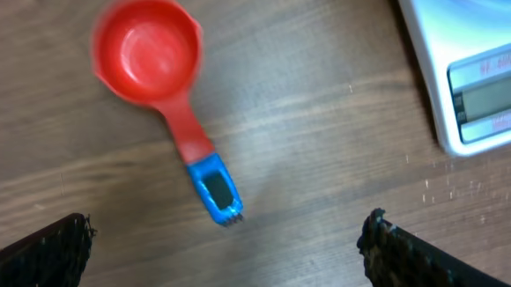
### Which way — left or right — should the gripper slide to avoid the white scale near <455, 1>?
left

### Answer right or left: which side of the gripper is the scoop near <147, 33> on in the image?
left

